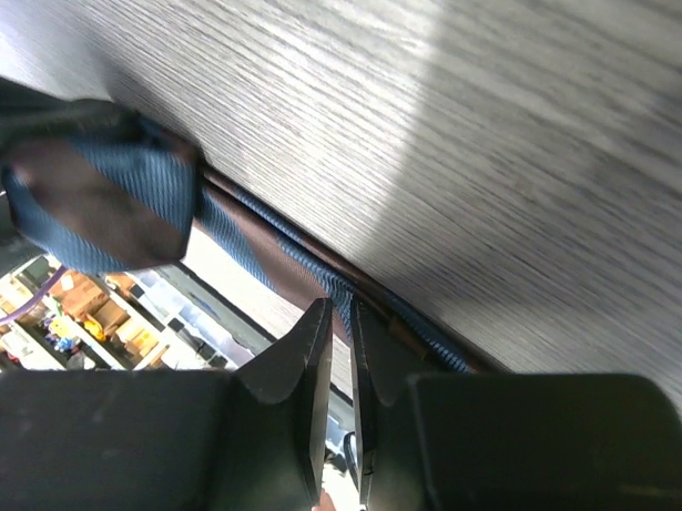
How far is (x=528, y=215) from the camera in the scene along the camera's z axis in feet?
0.237

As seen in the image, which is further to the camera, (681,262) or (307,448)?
(307,448)

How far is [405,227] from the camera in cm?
10.0

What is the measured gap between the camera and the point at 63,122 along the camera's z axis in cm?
14.1

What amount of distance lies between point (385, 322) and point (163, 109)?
98 millimetres

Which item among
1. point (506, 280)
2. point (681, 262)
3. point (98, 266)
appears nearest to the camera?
point (681, 262)

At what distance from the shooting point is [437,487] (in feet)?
0.107

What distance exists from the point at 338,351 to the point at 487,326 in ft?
0.437

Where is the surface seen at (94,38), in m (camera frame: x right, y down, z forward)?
(-0.076, -0.067, 0.133)

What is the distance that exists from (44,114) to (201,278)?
229 mm

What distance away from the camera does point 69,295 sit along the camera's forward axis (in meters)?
3.011

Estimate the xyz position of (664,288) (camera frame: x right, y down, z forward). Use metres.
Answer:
(0.050, 0.005, 0.065)

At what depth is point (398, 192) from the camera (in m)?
0.091

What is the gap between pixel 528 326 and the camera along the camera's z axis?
3.82 inches

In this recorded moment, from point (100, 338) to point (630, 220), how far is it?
134.27 inches

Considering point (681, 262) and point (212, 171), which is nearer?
point (681, 262)

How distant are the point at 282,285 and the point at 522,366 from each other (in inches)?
3.63

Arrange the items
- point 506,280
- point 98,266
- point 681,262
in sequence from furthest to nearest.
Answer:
point 98,266, point 506,280, point 681,262

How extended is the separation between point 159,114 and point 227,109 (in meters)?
0.047

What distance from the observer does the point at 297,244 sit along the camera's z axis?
0.146 m

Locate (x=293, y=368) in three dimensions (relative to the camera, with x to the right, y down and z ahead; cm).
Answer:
(-0.9, 2.2, 8.4)

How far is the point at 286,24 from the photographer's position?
0.076 metres

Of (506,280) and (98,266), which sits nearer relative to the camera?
(506,280)
